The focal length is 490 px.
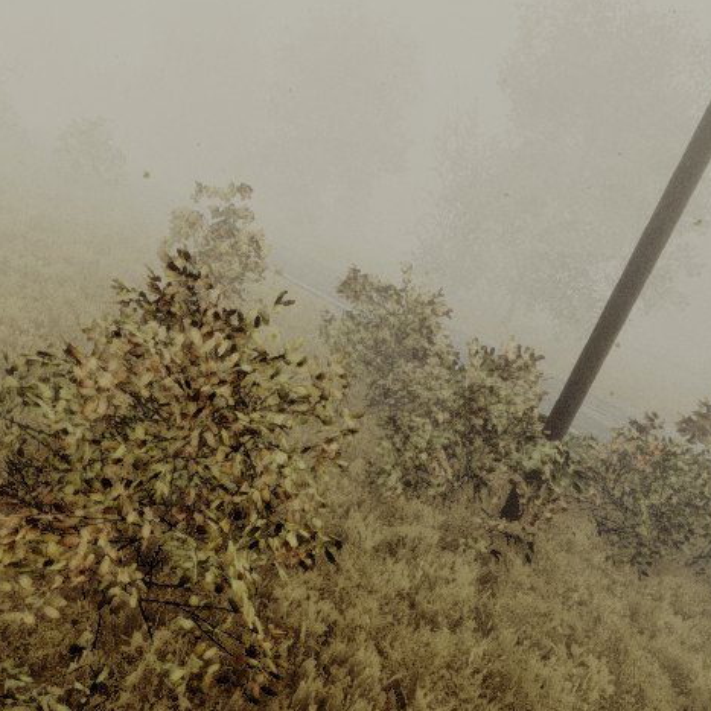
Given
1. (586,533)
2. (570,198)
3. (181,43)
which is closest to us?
(586,533)

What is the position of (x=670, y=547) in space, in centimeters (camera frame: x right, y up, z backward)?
(473, -288, -800)

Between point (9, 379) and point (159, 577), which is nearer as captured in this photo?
point (9, 379)

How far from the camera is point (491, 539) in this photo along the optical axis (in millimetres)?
6978

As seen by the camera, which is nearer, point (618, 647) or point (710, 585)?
point (618, 647)

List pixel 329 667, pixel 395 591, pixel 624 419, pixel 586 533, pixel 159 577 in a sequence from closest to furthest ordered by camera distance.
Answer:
1. pixel 159 577
2. pixel 329 667
3. pixel 395 591
4. pixel 586 533
5. pixel 624 419

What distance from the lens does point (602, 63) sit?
21296 mm

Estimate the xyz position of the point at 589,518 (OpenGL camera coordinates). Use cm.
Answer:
(358, -249, -802)

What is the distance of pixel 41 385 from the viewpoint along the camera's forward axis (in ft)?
9.48

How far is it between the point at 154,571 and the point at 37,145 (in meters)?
33.4

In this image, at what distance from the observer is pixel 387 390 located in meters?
7.97

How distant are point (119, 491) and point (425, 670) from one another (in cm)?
319

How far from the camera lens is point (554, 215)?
27.3m

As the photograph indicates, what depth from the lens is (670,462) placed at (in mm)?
7580

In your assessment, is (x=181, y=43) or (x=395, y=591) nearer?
(x=395, y=591)

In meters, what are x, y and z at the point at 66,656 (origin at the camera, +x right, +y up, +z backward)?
(-2.16, -2.24, -3.55)

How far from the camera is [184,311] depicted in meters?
3.44

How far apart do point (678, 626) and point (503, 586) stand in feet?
8.06
